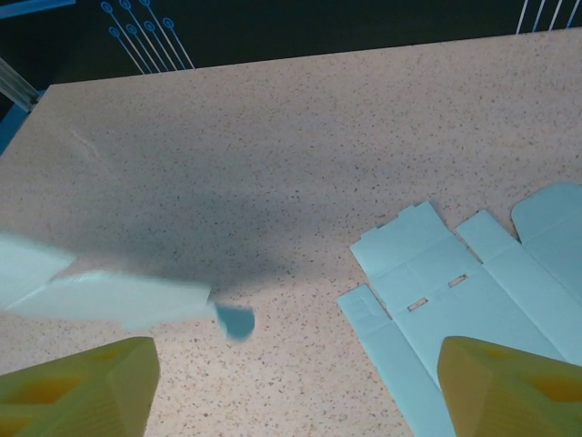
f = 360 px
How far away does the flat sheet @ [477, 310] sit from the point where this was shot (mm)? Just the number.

323

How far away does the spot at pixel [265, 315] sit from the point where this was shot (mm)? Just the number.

376

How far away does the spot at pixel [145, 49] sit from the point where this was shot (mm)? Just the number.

617

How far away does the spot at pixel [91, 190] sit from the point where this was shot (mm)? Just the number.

548

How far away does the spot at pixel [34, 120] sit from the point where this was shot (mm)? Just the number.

695

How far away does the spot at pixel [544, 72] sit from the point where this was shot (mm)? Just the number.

428

